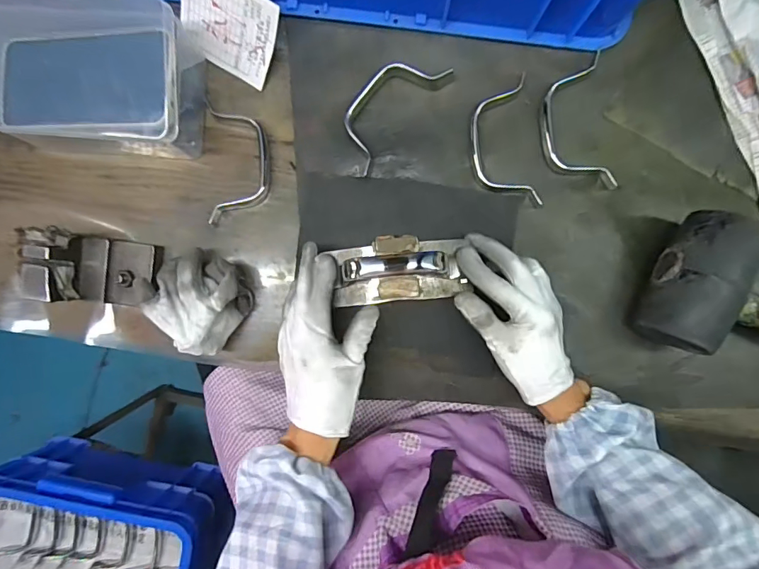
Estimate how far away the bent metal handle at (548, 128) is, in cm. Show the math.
Opposite edges: (596, 52), (616, 189)
True size ≈ 13.1 cm
Size in pixels = √((616 − 596)² + (189 − 52)²) = 138 px
Focal length ≈ 460 px
Depth = focal length × true size / size in pixels = 460 × 13.1 / 138 = 43.7 cm
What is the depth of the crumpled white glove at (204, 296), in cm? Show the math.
Opposite edges: (240, 267), (177, 351)
True size ≈ 9.9 cm
Size in pixels = √((240 − 177)² + (351 − 267)²) = 105 px
Depth = focal length × true size / size in pixels = 460 × 9.9 / 105 = 43.4 cm
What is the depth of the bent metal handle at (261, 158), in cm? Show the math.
Opposite edges: (211, 106), (211, 226)
True size ≈ 11.6 cm
Size in pixels = 226 − 106 = 120 px
Depth = focal length × true size / size in pixels = 460 × 11.6 / 120 = 44.5 cm
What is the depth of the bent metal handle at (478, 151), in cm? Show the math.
Opposite edges: (522, 74), (540, 206)
True size ≈ 12.7 cm
Size in pixels = √((540 − 522)² + (206 − 74)²) = 133 px
Depth = focal length × true size / size in pixels = 460 × 12.7 / 133 = 43.9 cm
